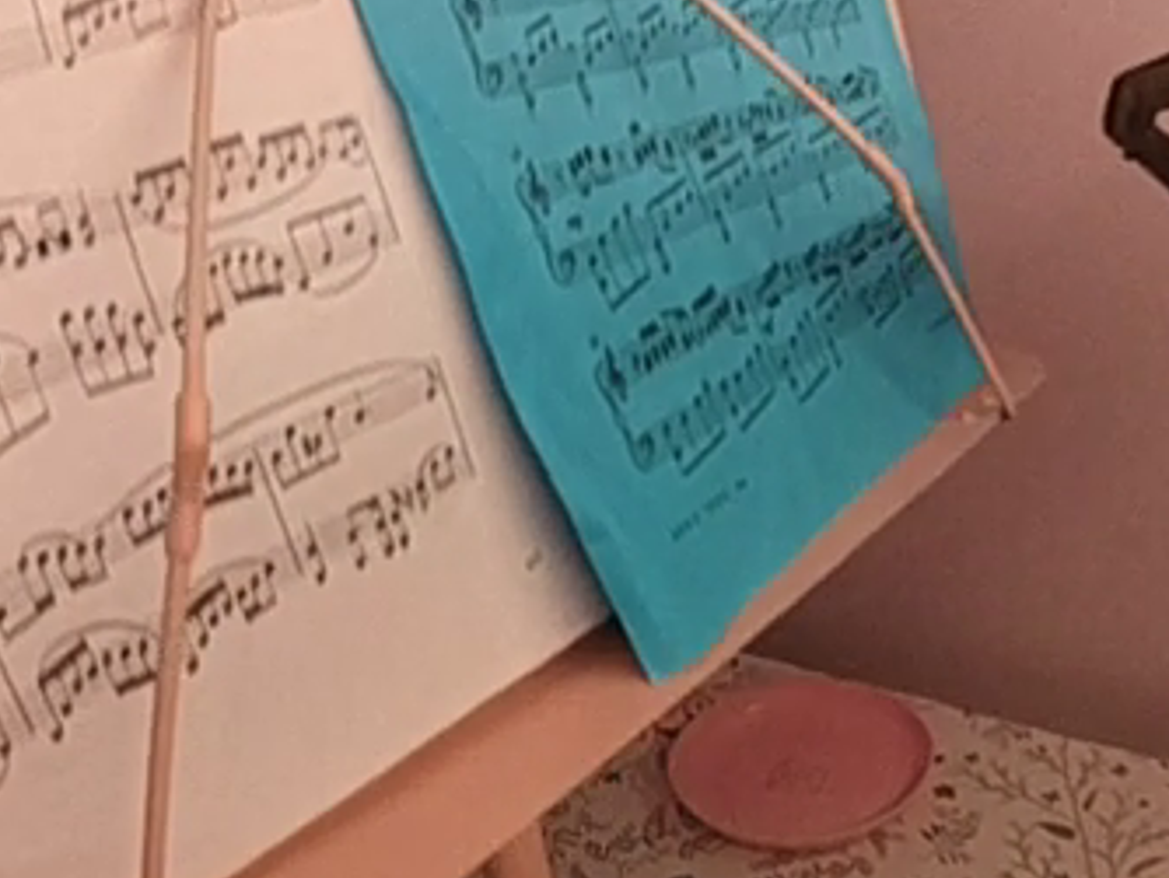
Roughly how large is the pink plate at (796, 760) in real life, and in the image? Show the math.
Real size ≈ 19.4 cm
Edge pixels: (670, 764), (929, 764)
Size in the image = 929 − 670 = 259 px
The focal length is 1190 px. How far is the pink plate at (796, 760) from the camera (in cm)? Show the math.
Distance = focal length × real size / size in the image = 1190 × 19.4 / 259 = 89.1 cm
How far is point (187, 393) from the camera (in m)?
0.178
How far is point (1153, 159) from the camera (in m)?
0.266
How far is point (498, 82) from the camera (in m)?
0.222
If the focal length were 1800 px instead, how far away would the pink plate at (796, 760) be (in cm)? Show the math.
Distance = focal length × real size / size in the image = 1800 × 19.4 / 259 = 134.8 cm
